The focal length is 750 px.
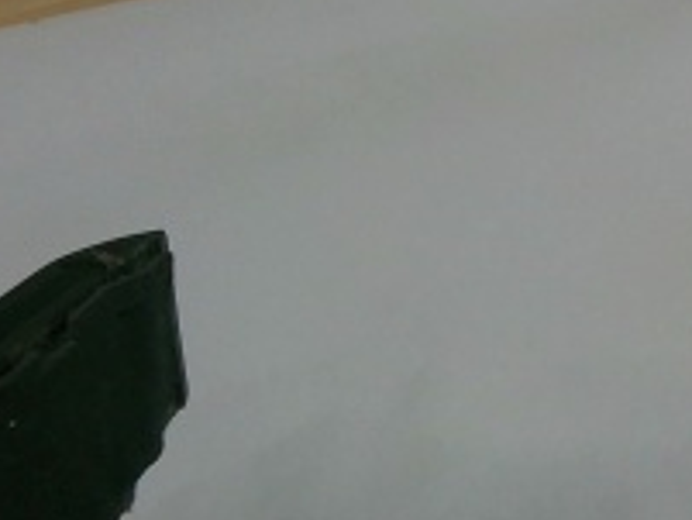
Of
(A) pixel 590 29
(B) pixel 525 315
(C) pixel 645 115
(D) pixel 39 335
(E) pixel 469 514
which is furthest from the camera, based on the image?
(A) pixel 590 29

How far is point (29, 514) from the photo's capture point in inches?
2.83

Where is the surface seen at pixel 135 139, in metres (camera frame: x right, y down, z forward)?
(-0.077, -0.046, 0.300)

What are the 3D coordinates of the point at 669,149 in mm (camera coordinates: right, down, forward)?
(124, -42, 270)

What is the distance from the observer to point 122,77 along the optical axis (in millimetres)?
336

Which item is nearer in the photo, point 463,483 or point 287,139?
point 463,483

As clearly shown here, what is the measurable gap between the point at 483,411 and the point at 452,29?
0.718 feet

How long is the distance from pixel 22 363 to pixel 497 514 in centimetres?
13.2

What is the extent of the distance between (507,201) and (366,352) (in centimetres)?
8.0

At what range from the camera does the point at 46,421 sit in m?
0.073

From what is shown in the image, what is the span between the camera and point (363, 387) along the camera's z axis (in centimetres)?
20.5

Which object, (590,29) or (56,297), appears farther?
(590,29)

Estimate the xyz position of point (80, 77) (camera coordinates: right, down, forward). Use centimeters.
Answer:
(-10.9, -7.8, 33.8)

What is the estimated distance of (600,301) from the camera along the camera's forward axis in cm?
21.8

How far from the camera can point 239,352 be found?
0.218 metres

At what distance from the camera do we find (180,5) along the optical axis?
0.389m

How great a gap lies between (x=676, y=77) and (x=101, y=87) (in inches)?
9.68

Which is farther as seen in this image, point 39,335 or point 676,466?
point 676,466

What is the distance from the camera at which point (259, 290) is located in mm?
235

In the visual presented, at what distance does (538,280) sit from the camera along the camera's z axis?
22.7 cm

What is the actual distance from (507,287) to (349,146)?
0.093 metres

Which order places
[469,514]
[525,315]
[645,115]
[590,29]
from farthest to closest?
[590,29], [645,115], [525,315], [469,514]
